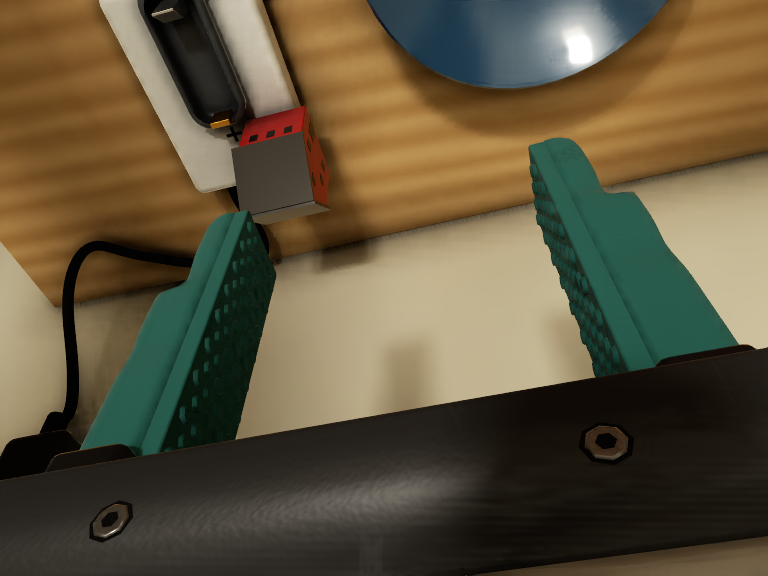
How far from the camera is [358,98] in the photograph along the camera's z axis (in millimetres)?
342

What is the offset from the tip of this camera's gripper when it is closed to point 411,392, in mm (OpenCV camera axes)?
(11, 68, 152)

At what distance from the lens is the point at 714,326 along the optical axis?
83 mm

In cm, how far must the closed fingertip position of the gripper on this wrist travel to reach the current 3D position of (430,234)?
24.3

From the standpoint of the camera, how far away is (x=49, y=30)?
314 millimetres

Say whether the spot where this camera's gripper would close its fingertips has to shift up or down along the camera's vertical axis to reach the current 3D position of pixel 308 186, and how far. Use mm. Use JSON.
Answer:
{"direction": "up", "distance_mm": 28}

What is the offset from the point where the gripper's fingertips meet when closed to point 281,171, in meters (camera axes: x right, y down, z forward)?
(-0.050, -0.036, 0.139)

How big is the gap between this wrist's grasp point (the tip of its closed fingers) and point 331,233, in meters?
0.25

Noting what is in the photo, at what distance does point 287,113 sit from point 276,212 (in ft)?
0.20

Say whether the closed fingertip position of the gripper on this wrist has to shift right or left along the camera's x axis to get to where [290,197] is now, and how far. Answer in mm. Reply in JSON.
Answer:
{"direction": "left", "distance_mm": 45}

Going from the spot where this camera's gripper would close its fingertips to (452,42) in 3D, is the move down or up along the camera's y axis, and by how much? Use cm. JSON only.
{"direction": "up", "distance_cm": 9.8}

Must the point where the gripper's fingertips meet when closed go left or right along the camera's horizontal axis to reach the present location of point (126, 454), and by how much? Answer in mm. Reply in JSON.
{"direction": "left", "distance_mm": 39}

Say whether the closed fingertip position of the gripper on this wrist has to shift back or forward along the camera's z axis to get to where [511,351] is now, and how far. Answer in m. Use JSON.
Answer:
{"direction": "forward", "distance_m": 0.155}

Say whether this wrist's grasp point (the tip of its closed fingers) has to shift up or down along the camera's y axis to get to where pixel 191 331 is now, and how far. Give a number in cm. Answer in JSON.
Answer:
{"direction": "down", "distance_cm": 2.6}

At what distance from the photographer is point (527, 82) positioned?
0.30m

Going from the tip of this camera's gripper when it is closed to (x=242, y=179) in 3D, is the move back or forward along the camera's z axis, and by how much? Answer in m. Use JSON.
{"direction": "forward", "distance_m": 0.142}

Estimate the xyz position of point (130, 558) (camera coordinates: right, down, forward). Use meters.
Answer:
(-0.025, 0.026, 0.061)

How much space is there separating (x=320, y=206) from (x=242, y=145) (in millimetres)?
48

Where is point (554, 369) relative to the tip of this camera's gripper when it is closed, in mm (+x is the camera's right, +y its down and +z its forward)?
(77, 56, 140)

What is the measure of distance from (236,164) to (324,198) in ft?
0.15
